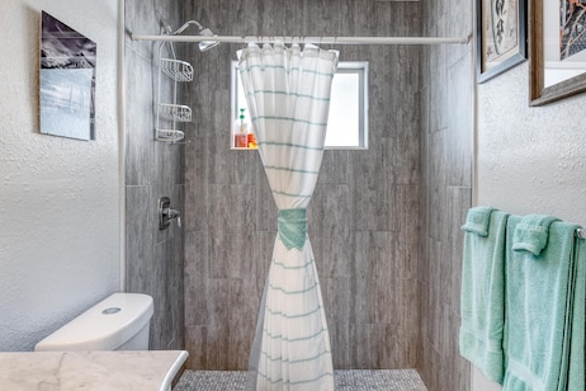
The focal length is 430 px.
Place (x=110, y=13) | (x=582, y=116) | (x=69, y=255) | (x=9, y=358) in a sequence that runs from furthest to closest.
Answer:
1. (x=110, y=13)
2. (x=69, y=255)
3. (x=582, y=116)
4. (x=9, y=358)

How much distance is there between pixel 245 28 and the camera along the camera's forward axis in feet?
9.11

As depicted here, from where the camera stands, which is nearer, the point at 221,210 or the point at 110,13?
the point at 110,13

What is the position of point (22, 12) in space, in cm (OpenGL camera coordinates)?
(-76, 52, -121)

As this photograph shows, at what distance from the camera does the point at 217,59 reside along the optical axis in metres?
2.78

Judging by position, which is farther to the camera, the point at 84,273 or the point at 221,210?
the point at 221,210

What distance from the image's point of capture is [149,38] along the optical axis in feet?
6.39

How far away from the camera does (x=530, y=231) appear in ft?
3.67

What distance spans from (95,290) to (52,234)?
0.36 meters

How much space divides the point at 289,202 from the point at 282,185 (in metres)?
0.08

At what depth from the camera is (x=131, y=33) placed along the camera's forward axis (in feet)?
6.37

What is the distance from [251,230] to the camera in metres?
2.81

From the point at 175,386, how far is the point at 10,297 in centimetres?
168

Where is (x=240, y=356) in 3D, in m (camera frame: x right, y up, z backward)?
(-0.34, -1.05, -2.85)

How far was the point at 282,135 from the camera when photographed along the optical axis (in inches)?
78.3

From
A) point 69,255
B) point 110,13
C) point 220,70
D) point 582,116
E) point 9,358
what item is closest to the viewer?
point 9,358

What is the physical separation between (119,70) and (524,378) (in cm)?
186

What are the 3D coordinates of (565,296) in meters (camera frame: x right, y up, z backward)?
(0.65, -0.24, -1.02)

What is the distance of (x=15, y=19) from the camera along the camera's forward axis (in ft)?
3.88

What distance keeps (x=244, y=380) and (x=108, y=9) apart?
2187 millimetres

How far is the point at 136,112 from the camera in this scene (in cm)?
203

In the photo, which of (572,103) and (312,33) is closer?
(572,103)

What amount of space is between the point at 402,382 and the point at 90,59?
2.42m
